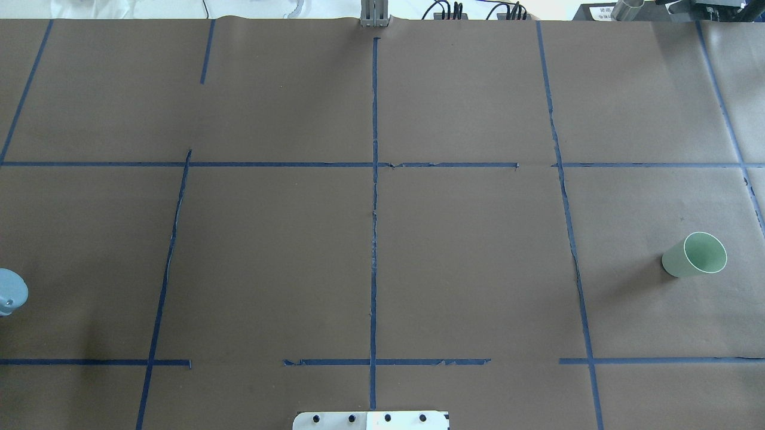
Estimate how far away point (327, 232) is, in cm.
84.7
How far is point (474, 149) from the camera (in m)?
0.91
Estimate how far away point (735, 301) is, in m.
0.80
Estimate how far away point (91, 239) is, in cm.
82.9
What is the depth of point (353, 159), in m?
0.90
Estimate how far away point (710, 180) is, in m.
0.89
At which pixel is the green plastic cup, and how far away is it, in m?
(699, 252), 0.797 m
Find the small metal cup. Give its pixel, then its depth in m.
(624, 10), 1.076 m
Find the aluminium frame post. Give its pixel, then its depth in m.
(373, 13), 0.989 m
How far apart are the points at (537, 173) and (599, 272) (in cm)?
23.5
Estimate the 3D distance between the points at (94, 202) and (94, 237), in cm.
7.6
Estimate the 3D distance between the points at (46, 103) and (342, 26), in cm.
69.7
